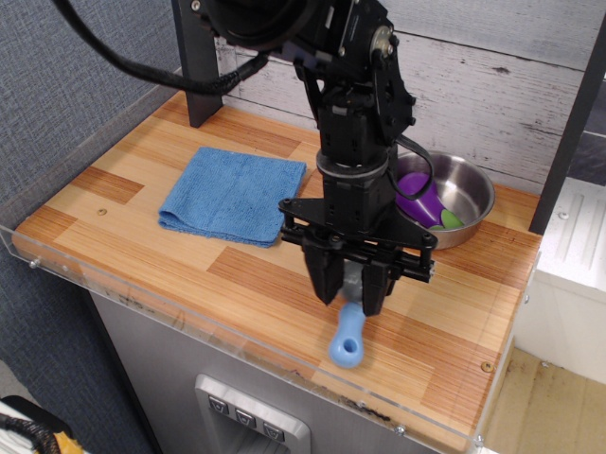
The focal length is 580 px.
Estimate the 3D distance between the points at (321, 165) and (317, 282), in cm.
9.3
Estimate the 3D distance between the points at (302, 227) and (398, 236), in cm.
7.1
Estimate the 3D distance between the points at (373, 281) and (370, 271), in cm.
0.7
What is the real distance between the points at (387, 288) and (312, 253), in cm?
5.1
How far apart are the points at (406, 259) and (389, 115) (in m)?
0.092
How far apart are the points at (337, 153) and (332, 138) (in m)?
0.009
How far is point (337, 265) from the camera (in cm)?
38.6
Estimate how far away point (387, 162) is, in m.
0.334
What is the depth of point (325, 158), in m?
0.319
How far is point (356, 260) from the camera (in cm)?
35.9
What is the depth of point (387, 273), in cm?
34.1
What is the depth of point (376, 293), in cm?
35.4
